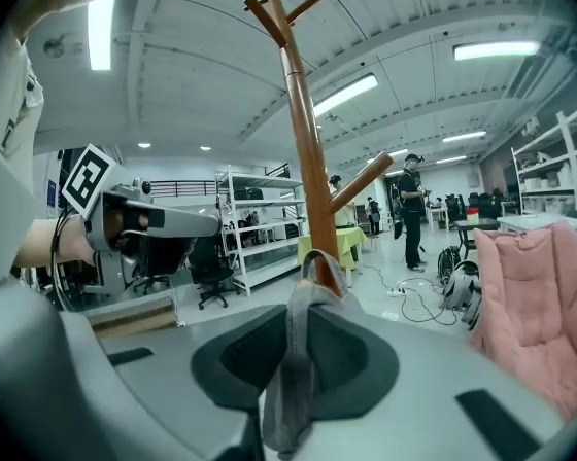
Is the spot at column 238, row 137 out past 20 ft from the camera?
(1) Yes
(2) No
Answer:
(2)
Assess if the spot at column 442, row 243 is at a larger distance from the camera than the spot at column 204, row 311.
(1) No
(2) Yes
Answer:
(2)
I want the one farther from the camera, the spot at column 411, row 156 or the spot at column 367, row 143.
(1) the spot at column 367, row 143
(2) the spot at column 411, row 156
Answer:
(1)
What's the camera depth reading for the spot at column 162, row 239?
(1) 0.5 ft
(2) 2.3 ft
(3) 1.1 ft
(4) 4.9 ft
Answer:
(1)
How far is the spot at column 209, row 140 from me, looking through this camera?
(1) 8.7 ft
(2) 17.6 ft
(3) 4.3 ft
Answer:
(1)
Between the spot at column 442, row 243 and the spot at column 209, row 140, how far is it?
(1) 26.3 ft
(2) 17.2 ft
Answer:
(2)
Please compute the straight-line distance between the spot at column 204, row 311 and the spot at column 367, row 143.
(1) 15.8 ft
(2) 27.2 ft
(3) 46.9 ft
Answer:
(1)
